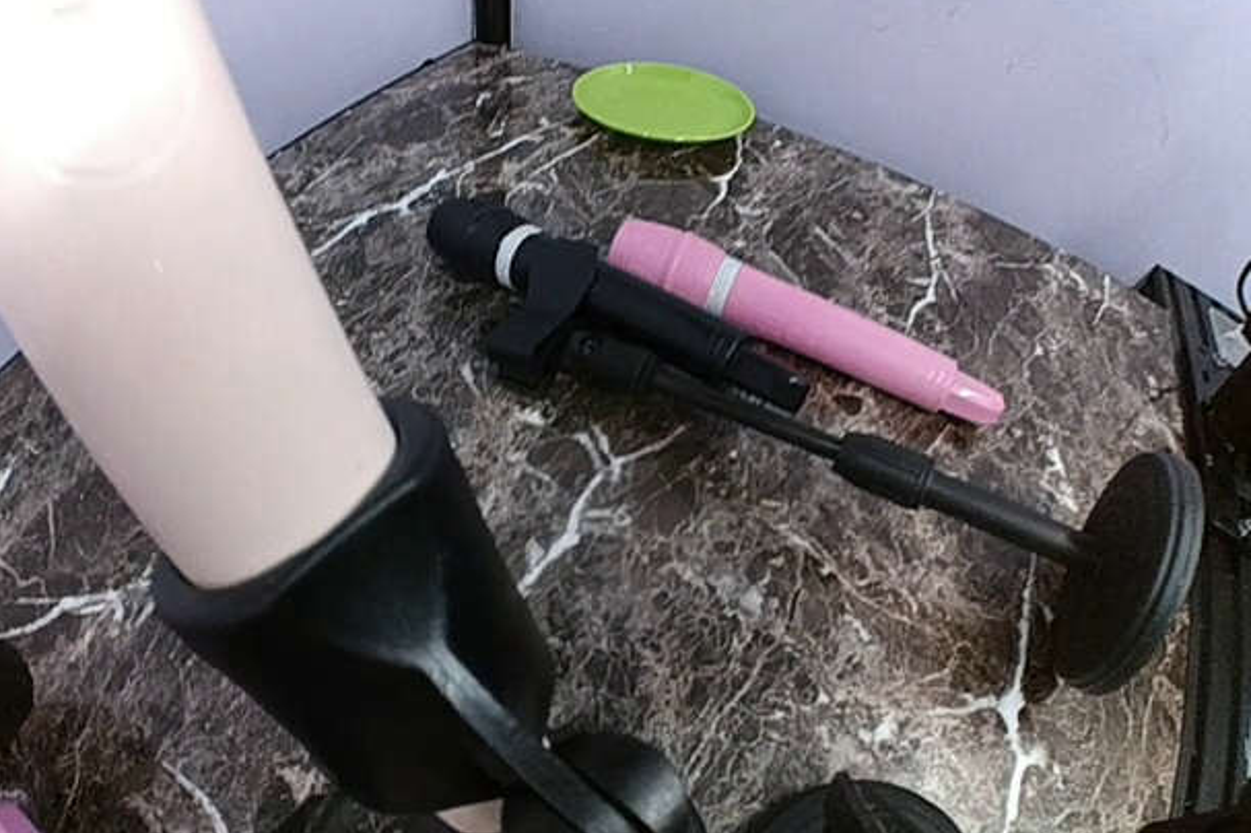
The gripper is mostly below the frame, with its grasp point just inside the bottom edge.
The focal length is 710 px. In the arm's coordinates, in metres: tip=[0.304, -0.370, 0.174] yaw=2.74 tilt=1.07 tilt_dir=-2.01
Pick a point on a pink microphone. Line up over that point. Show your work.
Pink microphone: at (670, 258)
Spot straight below the gripper: (591, 831)
Gap right in the image: about 0.056 m
Gap up in the image: about 0.291 m
Image right, in the arm's axes = (cos(yaw), sin(yaw)) = (cos(2.74), sin(2.74)) = (-0.920, 0.391)
Image up, in the arm's axes = (-sin(yaw), cos(yaw)) = (-0.391, -0.920)
Move = gap right * image right + gap up * image up = 0.056 * (-0.920, 0.391) + 0.291 * (-0.391, -0.920) = (-0.165, -0.246) m
Goal = tip + move = (0.304, -0.370) + (-0.165, -0.246) = (0.139, -0.616) m
Length of the move = sqrt((-0.165)^2 + (-0.246)^2) = 0.296 m
Lined up before moving (within 0.02 m)? 0.296 >= 0.02, so no
